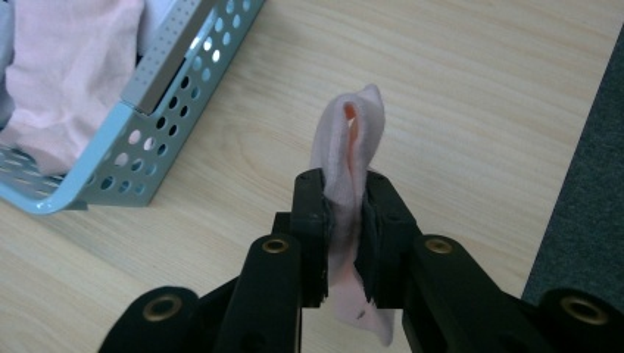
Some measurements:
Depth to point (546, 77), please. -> 224 mm.
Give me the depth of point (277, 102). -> 236 mm.
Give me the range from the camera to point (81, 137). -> 205 mm.
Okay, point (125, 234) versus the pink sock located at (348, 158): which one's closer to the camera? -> The pink sock located at (348, 158).
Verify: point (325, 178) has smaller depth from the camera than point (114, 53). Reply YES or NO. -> YES.
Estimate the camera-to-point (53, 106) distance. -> 211 mm.
